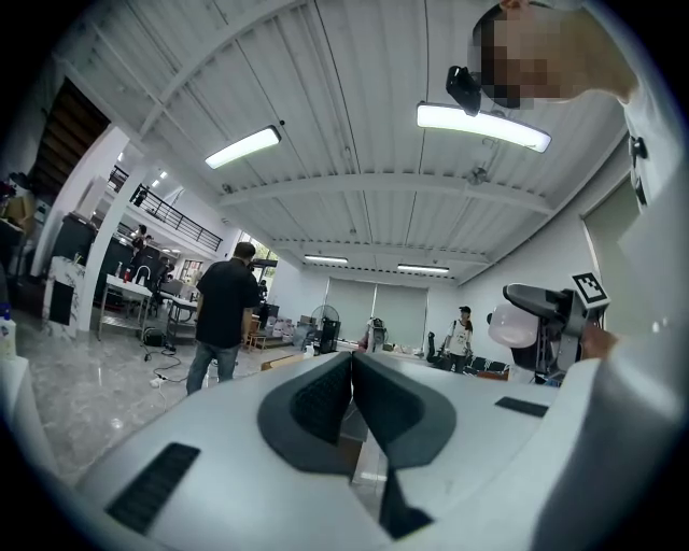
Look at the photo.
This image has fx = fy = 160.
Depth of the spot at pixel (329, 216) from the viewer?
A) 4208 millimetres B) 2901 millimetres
B
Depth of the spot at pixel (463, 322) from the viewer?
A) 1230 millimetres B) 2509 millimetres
B
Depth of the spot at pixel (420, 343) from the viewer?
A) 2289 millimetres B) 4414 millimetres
B
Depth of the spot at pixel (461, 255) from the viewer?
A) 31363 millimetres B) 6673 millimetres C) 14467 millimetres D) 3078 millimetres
D
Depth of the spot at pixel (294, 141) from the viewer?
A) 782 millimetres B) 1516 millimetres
B
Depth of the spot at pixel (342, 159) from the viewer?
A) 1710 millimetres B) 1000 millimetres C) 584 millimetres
A
